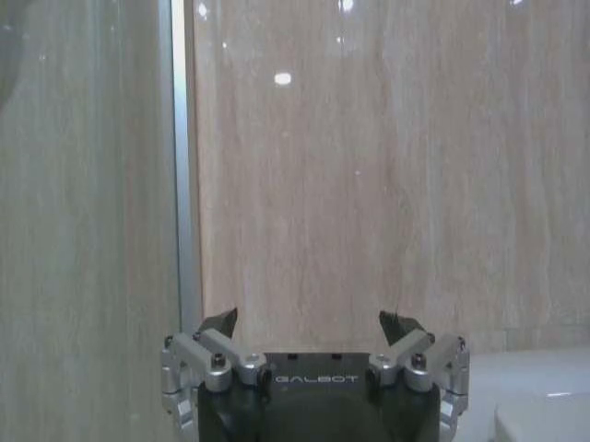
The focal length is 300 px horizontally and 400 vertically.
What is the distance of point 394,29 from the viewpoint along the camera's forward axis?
58.0cm

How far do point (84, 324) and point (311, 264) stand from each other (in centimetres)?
41.3

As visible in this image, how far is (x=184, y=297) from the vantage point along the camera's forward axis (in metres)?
0.499

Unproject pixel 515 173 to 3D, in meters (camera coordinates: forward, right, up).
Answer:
(0.568, 0.419, 0.076)

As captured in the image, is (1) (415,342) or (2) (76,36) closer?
(1) (415,342)

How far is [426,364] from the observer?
12.0 cm

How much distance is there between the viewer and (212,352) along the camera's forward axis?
0.455 feet

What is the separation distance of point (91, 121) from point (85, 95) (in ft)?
0.128

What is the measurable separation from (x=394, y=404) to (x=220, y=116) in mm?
526

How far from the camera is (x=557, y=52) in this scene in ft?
1.916

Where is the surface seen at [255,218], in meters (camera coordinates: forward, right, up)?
(0.550, -0.077, 0.010)

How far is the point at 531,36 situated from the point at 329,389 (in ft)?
2.400

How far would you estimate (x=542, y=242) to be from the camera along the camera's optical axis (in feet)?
1.837

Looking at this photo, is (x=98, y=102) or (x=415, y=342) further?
(x=98, y=102)

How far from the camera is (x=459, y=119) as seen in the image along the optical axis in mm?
572

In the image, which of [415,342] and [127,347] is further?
[127,347]

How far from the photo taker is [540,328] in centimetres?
54.9

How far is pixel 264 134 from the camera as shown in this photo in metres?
0.561

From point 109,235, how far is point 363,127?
0.494 m

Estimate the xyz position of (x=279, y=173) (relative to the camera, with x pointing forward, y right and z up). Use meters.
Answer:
(0.557, -0.033, 0.074)

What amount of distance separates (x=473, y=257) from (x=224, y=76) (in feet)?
1.750
